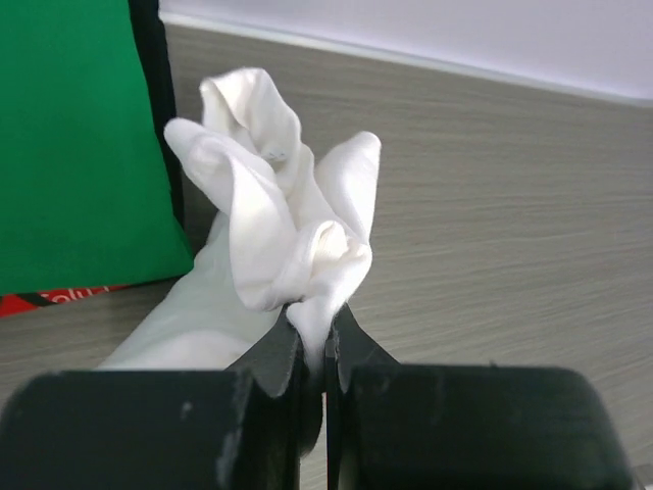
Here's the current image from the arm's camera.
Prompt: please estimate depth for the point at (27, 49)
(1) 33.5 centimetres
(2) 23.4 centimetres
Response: (2)

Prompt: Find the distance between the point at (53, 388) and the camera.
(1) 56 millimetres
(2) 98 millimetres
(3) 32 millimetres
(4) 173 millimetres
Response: (3)

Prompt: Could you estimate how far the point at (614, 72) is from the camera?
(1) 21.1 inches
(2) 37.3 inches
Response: (1)

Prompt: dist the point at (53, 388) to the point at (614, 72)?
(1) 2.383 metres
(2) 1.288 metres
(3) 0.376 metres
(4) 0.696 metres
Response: (4)

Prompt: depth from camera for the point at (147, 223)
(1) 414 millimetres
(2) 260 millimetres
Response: (2)

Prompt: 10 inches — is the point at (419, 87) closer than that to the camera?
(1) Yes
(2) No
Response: (2)

